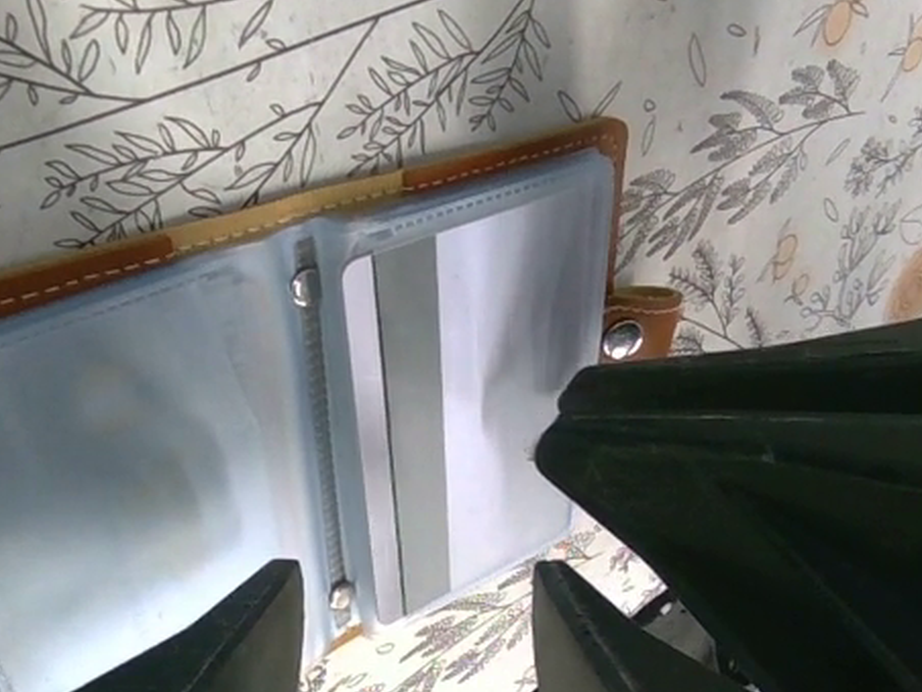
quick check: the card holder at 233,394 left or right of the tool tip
Left
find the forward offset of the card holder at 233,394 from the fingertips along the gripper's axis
About 1.8 cm
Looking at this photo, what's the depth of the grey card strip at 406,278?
About 15.2 cm
